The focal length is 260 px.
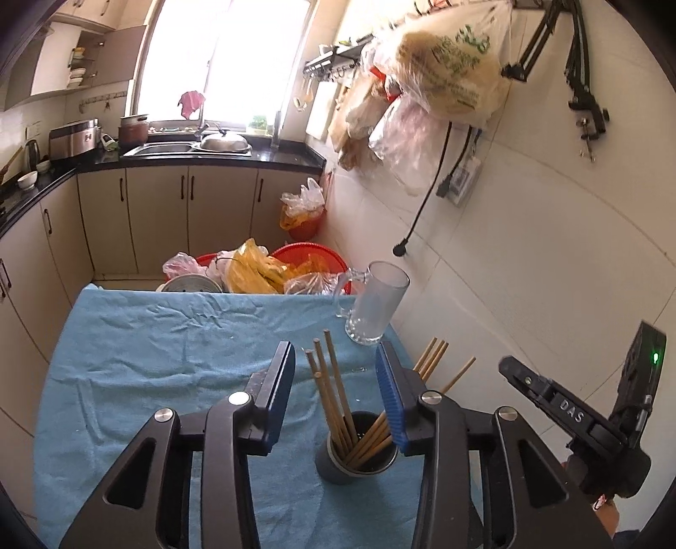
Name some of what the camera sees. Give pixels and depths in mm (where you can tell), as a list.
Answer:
- sink [169, 150]: 1095 mm
- dark round cup [338, 468]: 231 mm
- hanging black plug [399, 251]: 689 mm
- empty glass mug [374, 300]
- blue cloth [169, 346]: 367 mm
- white tiled wall [528, 274]: 370 mm

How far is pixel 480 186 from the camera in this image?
460mm

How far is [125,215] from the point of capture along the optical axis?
3.428 ft

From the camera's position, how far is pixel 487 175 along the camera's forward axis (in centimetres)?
43.8

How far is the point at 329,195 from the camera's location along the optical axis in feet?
3.957

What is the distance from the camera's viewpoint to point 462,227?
516 millimetres

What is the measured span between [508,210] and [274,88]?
5.640ft

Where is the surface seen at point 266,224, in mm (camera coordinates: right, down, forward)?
(-389, -324, 1402)

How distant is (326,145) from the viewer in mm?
1274

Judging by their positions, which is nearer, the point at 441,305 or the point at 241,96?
the point at 441,305

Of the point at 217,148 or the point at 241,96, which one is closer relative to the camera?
the point at 217,148

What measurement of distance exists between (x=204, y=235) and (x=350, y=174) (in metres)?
0.872

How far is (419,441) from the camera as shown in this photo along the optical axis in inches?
2.67

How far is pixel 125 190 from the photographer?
0.968m

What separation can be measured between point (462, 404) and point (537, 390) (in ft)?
1.378

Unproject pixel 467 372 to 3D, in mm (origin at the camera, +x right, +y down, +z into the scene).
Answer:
(287, 198, 491)

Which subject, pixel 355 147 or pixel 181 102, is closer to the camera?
pixel 355 147

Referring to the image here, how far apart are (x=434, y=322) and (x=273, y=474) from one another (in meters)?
0.487
